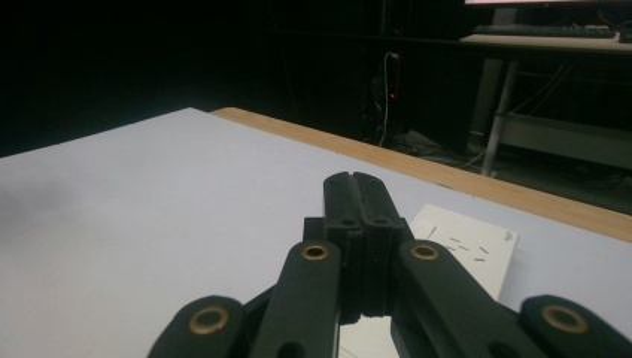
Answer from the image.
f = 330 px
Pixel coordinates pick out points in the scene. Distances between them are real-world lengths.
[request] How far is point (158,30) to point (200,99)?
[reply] 0.220 m
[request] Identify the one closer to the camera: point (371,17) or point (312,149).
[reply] Point (312,149)
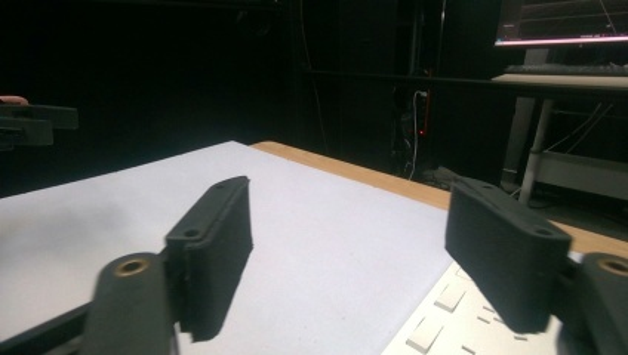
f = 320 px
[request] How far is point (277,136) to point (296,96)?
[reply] 0.167 m
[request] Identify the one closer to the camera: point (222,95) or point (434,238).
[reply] Point (434,238)
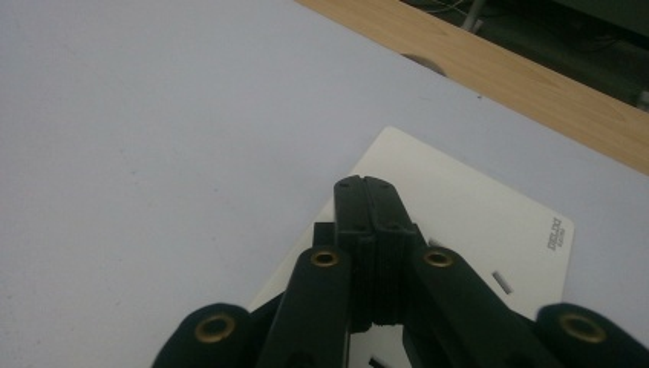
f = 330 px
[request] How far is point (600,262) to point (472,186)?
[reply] 0.074 m
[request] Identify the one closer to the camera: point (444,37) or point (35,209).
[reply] Point (35,209)
